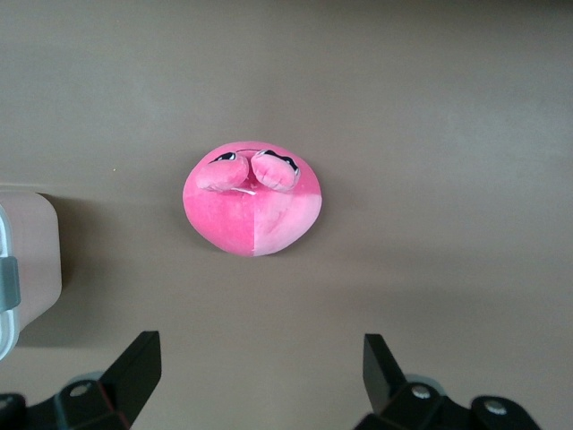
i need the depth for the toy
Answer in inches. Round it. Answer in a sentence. It's roughly 17 in from the lens.
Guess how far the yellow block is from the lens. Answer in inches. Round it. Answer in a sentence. I don't see any yellow block in this image.
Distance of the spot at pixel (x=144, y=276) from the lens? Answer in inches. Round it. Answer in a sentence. The camera is 22 in from the spot at pixel (x=144, y=276).
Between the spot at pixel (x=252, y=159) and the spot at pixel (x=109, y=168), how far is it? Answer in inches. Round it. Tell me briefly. roughly 11 in
